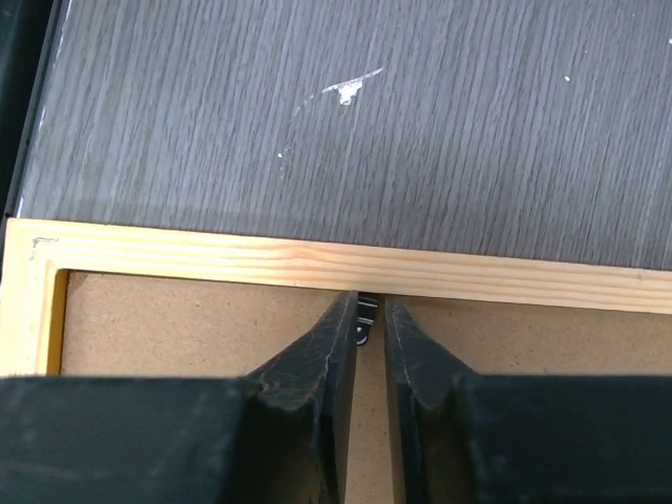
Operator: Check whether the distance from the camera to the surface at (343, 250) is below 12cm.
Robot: No
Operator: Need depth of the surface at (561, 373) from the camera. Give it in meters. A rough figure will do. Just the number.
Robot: 0.16
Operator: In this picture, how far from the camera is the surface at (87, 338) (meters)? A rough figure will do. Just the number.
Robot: 0.16
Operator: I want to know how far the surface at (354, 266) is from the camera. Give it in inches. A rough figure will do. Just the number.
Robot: 6
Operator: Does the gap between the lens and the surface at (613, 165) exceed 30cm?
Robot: No
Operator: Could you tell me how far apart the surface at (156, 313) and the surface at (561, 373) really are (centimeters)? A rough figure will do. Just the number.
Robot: 15
